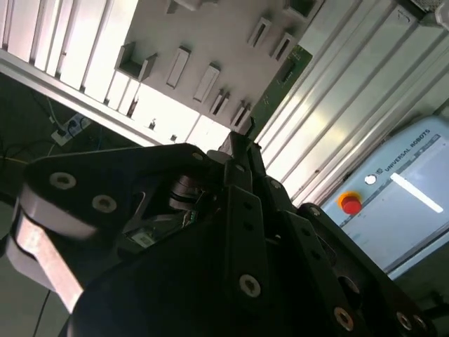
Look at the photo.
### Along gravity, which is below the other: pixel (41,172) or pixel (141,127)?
pixel (141,127)

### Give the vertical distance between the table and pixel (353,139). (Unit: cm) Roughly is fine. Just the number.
0

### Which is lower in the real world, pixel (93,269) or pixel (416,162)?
pixel (416,162)

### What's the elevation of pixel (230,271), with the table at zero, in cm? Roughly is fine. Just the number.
37

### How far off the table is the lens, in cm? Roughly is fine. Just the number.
41

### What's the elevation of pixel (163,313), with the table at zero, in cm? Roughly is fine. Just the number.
38

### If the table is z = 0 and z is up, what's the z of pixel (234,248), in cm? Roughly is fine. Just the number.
36

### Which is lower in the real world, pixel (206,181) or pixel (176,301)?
pixel (206,181)

